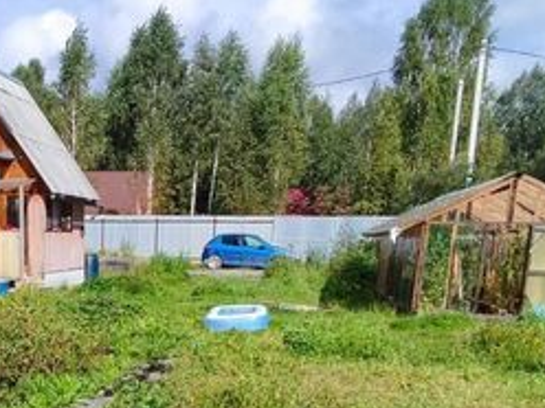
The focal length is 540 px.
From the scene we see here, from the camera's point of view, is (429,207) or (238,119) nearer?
(429,207)

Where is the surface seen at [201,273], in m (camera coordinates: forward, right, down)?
(21.27, -2.92, 2.72)

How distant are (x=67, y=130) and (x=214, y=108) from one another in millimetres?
9123

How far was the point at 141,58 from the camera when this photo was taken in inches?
1287

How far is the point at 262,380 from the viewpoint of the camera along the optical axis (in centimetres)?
643

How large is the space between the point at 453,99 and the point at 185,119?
552 inches

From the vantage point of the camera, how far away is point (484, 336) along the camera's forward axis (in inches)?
392

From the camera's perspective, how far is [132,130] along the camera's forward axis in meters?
34.3

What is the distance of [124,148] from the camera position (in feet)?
114

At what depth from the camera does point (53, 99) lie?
3242 cm

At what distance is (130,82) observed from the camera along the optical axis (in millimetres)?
32995

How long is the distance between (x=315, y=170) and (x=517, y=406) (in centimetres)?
3357

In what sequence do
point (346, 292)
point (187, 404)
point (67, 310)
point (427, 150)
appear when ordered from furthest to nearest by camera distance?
point (427, 150)
point (346, 292)
point (67, 310)
point (187, 404)

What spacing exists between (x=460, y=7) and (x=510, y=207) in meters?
23.0

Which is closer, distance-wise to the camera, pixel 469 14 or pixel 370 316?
pixel 370 316

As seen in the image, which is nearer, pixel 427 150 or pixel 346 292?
pixel 346 292

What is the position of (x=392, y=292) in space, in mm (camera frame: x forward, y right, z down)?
(15175, 2785, 2322)

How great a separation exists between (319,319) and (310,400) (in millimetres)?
5889

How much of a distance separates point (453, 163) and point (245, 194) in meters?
10.5

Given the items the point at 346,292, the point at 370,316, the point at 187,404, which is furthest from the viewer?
the point at 346,292

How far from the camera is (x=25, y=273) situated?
13.5 meters

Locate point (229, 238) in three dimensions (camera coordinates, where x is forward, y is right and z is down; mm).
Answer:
(23267, -1992, 1449)

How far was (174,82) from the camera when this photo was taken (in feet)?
109
